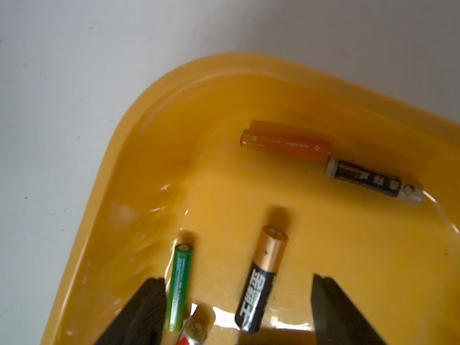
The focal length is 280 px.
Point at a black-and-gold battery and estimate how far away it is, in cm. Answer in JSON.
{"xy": [257, 283], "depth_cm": 13.7}
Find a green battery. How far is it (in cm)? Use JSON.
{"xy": [178, 287], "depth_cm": 14.7}
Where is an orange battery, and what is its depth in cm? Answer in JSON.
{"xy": [285, 146], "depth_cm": 13.5}
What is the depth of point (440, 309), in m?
0.126
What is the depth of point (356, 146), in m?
0.134
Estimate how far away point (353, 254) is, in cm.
13.5
